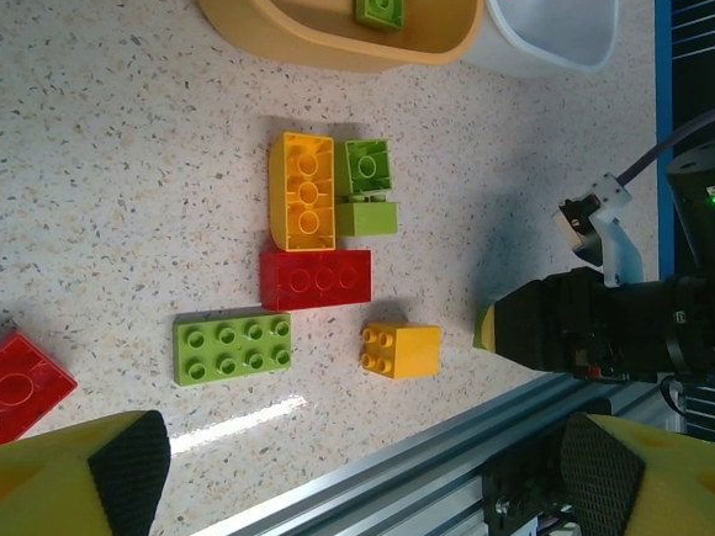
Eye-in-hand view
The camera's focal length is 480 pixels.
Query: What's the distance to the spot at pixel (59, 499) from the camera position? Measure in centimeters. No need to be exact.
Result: Approx. 6 centimeters
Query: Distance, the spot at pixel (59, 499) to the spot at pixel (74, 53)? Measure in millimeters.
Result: Approx. 216 millimeters
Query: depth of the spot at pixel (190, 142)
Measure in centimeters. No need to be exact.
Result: Approx. 25 centimeters
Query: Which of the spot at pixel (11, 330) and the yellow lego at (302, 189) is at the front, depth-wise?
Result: The spot at pixel (11, 330)
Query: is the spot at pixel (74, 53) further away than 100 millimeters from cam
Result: Yes
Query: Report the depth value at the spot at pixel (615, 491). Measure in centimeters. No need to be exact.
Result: Approx. 8 centimeters
